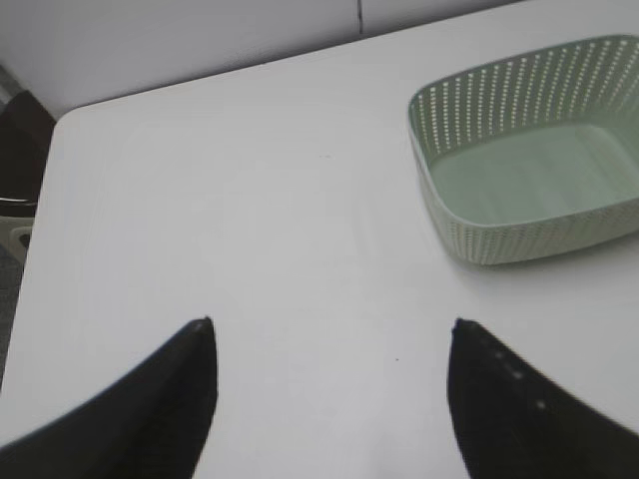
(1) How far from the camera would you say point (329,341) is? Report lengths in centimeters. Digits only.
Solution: 39.7
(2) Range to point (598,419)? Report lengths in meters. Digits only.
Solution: 0.077
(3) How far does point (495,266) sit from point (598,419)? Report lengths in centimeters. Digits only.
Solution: 35.0
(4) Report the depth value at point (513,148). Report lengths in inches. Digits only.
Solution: 18.7
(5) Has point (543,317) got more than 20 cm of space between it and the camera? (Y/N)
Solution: Y.
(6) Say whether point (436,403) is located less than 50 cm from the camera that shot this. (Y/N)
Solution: Y.
